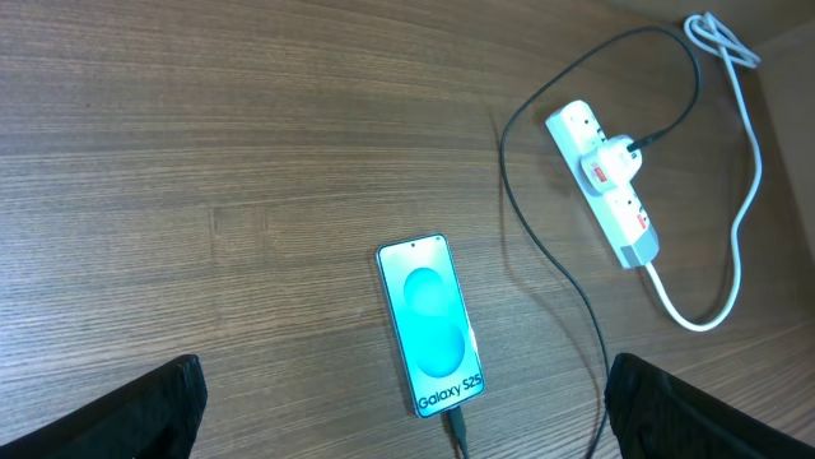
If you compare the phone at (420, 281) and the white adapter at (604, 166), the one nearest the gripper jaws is the phone.
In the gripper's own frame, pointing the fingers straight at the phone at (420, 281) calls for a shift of 11 mm right and 125 mm down.
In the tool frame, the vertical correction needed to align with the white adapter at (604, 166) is 59 mm down.
